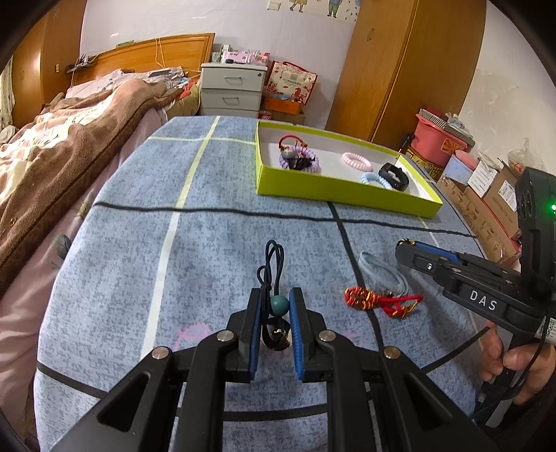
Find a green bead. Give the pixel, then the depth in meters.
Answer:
(279,304), 0.111 meters

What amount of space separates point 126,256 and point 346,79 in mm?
1746

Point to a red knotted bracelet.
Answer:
(378,301)

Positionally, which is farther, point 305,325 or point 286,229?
point 286,229

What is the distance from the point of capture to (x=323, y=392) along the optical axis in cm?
10.3

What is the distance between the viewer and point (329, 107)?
5.061 ft

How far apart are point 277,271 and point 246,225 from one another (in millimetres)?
60

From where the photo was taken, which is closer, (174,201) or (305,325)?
(305,325)

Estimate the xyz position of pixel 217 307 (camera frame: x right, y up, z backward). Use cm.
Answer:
(-3.7, -4.4, -13.1)

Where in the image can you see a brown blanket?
[69,146]

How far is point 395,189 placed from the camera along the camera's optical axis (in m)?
0.293

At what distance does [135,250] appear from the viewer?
0.141 meters

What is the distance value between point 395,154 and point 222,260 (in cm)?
37.1

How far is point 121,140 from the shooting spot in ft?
1.419

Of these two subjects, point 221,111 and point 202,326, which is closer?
point 202,326

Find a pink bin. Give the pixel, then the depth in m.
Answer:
[441, 142], 0.757 m

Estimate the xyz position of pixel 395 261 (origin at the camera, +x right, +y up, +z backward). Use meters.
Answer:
(0.121, -0.022, -0.189)

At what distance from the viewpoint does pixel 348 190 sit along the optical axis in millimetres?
220

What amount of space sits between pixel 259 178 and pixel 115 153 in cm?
48.9

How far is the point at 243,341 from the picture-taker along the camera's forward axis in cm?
7.6

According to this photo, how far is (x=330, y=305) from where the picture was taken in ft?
0.482
